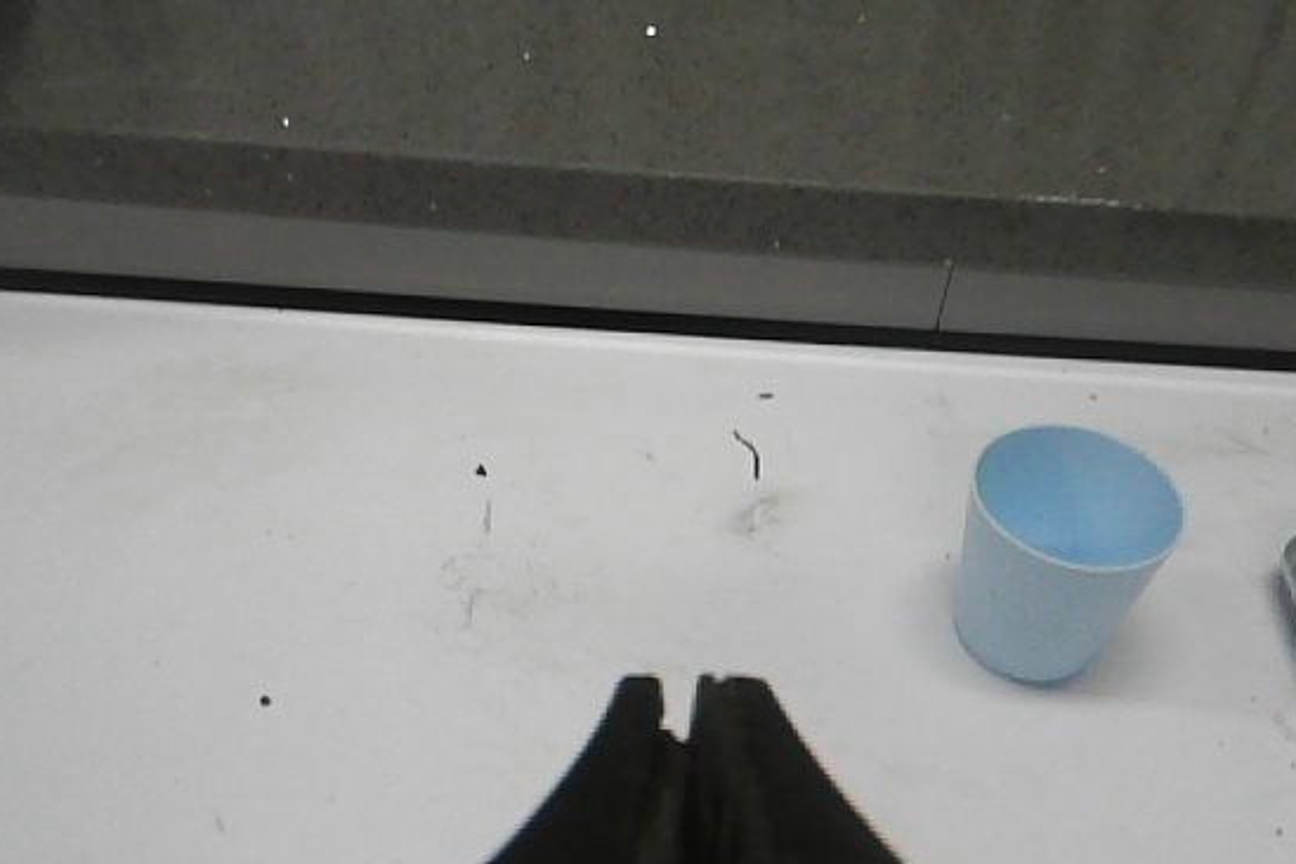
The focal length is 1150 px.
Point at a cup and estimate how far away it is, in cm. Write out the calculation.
Pixel: (1072, 513)
Edges: (974, 655), (1118, 439)
Size in the image = sqrt((1118 - 974)^2 + (655 - 439)^2) = 260 px
Real size: about 10.1 cm
Depth = focal length * real size / size in the image = 1150 * 10.1 / 260 = 44.7 cm
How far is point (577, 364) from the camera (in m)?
0.590
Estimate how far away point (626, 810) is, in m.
0.091
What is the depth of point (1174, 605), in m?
0.498
